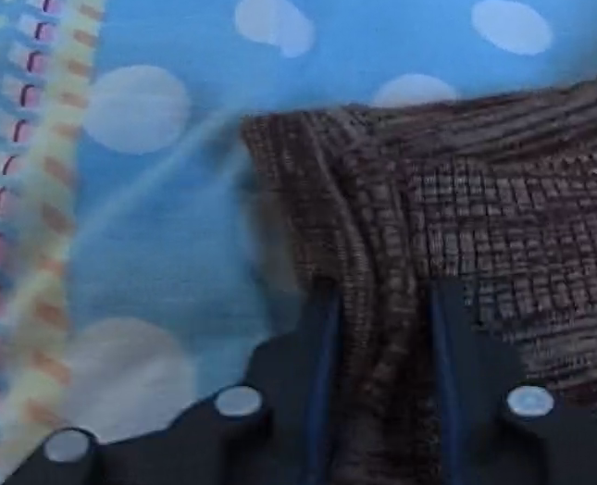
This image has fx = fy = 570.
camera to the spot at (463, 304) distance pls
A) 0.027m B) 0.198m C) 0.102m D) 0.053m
C
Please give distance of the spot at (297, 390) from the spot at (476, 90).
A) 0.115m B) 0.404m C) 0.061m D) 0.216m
A
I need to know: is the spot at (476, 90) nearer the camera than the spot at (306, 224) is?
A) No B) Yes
A
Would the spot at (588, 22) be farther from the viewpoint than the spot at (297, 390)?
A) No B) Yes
B
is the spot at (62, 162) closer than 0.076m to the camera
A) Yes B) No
B
